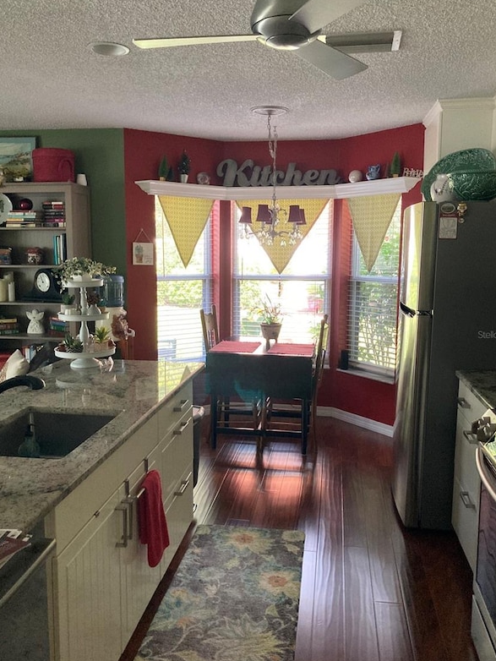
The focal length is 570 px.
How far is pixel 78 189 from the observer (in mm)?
4646

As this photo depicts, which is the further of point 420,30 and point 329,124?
point 329,124

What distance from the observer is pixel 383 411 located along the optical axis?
499 centimetres

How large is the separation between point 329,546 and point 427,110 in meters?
3.04

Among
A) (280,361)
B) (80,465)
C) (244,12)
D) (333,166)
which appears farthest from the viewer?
(333,166)

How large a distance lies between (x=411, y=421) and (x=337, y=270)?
7.70 ft

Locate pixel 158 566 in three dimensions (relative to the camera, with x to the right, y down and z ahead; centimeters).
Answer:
(-40, 104, 253)

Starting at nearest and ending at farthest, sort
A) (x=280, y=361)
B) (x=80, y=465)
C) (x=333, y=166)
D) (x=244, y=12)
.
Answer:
(x=80, y=465) < (x=244, y=12) < (x=280, y=361) < (x=333, y=166)

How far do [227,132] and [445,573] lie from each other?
3.75 metres

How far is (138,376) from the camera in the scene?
9.40 feet

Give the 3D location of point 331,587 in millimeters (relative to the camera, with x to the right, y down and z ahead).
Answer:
(393, 1208, 2682)

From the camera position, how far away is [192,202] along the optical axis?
5.16 meters

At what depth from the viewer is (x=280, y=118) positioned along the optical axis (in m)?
4.39

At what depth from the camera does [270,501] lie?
3.60 m

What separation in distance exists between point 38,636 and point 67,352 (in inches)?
59.2

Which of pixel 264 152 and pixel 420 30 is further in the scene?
pixel 264 152

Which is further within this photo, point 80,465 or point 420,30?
point 420,30

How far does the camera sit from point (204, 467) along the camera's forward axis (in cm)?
414

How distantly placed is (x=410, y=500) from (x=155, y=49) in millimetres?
2737

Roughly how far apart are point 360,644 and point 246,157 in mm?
4201

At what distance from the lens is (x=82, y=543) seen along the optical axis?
67.8 inches

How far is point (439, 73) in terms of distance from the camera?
321 centimetres

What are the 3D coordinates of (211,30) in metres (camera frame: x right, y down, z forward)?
(-0.17, -1.37, 2.63)
